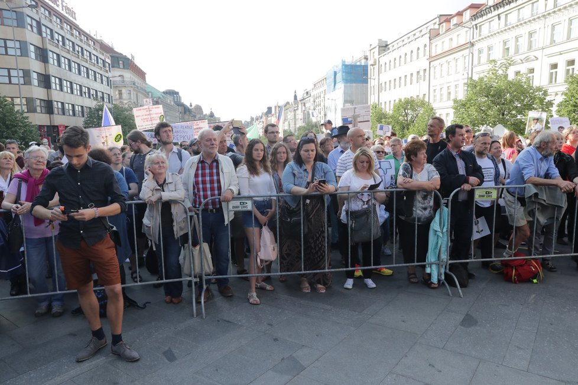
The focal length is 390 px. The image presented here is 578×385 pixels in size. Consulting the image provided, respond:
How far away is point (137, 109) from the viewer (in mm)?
13914

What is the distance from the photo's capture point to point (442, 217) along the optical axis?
17.0ft

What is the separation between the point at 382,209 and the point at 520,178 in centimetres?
210

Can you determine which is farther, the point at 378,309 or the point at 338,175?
the point at 338,175

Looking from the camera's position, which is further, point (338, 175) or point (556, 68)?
point (556, 68)

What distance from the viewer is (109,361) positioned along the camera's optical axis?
363 cm

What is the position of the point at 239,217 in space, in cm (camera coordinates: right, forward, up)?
(-69, 549, -34)

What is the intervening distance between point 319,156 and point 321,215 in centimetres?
202

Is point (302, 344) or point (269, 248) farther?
point (269, 248)

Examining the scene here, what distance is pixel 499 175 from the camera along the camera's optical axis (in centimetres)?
634

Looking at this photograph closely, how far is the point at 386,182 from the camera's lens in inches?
258

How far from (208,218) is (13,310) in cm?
264

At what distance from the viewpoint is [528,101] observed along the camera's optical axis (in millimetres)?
30984

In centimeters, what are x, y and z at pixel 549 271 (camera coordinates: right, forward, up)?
(380, 573, -116)

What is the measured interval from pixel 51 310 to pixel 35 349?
1.04 metres

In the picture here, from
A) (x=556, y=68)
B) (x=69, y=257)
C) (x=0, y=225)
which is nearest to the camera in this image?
(x=69, y=257)

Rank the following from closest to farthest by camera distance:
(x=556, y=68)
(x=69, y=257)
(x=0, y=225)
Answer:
(x=69, y=257)
(x=0, y=225)
(x=556, y=68)

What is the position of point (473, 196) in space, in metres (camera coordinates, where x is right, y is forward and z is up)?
(2.49, 5.30, -0.06)

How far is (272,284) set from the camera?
558 centimetres

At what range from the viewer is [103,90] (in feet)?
223

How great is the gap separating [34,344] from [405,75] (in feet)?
240

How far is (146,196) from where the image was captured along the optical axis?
4727 millimetres

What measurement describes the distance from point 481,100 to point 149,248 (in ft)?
109
